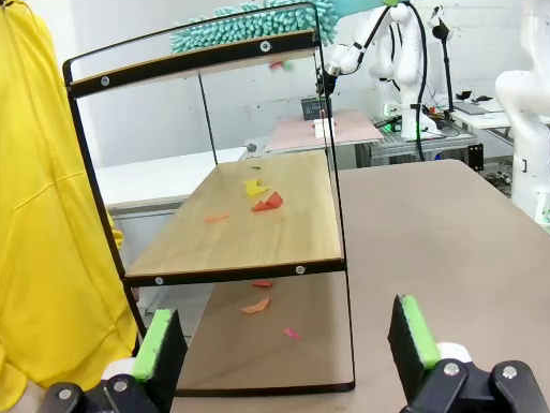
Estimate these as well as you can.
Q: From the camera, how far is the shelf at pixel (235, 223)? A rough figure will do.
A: 42 cm
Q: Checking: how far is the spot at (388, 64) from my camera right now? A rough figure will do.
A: 252 cm
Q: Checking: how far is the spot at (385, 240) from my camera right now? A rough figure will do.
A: 67 cm
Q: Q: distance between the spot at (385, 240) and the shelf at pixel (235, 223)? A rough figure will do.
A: 35 cm
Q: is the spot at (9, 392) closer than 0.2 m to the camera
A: nope
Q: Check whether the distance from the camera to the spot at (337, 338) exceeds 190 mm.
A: yep
